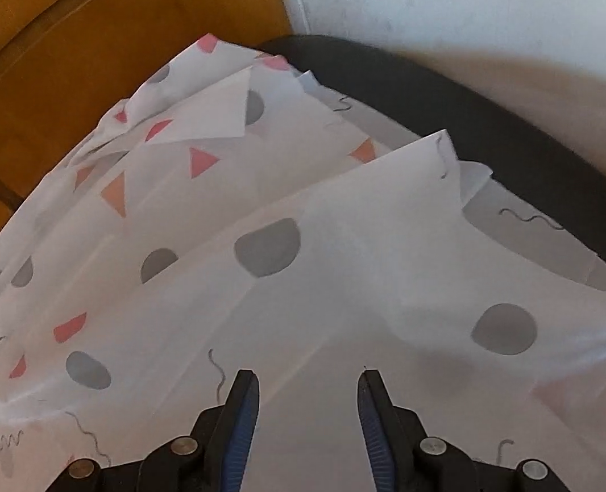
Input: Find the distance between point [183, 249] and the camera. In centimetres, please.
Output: Its depth is about 23 cm.
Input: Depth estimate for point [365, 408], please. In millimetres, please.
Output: Somewhere near 101 mm.
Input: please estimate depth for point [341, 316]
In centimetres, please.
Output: I'd estimate 17 cm.
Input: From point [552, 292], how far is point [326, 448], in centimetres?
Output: Estimated: 13 cm.
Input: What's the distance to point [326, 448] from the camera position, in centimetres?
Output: Roughly 15 cm from the viewpoint.
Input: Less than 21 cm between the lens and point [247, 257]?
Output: yep
